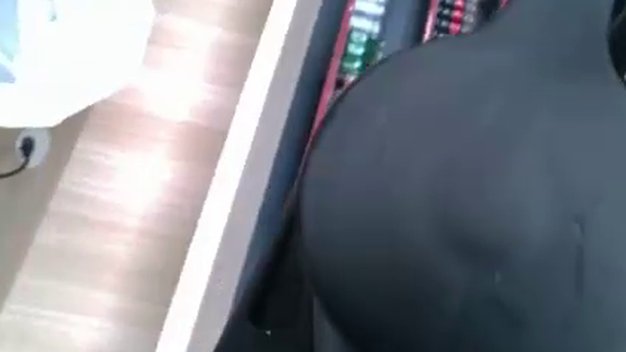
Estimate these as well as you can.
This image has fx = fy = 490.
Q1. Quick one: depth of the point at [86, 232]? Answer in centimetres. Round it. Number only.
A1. 66

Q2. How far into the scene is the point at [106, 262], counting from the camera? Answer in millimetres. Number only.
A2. 642

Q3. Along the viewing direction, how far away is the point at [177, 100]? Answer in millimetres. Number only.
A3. 725

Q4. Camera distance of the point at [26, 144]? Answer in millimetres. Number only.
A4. 607

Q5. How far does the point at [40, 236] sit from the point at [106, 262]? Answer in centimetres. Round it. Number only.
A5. 9

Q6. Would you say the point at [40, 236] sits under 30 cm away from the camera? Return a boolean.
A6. false

